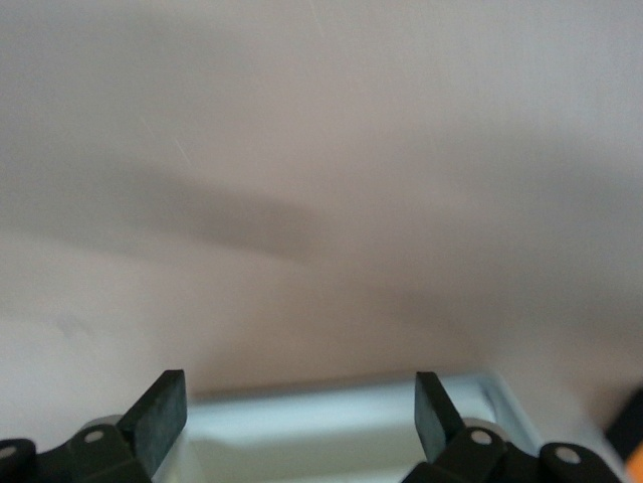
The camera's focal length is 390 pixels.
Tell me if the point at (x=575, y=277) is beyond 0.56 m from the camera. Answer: No
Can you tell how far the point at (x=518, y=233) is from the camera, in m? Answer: 0.270 m
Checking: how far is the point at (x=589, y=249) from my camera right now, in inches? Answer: 10.9 in
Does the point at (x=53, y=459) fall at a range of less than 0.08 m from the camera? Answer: No
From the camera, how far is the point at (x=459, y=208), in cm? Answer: 26.1 cm
